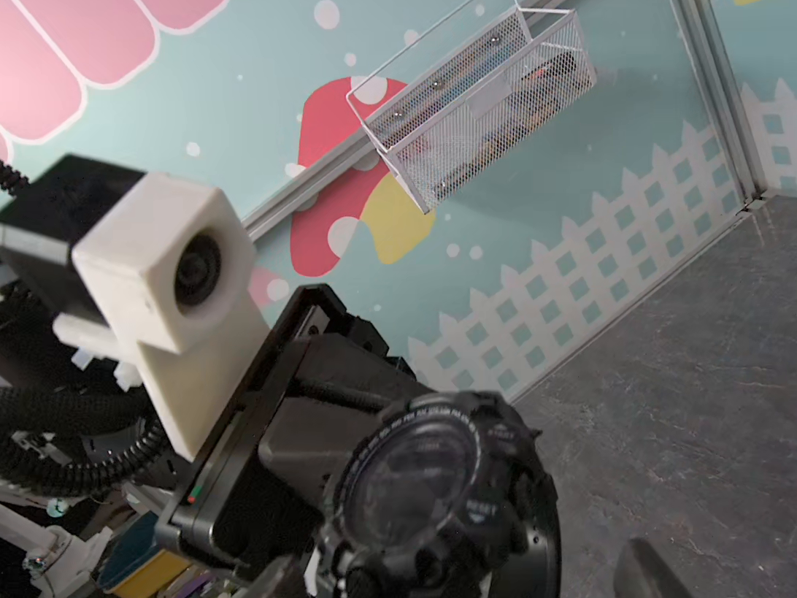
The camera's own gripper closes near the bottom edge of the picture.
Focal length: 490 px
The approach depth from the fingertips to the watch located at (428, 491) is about 20 mm.
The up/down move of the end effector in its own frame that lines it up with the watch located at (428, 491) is 5 mm up.
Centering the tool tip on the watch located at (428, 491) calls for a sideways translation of 6 mm left.
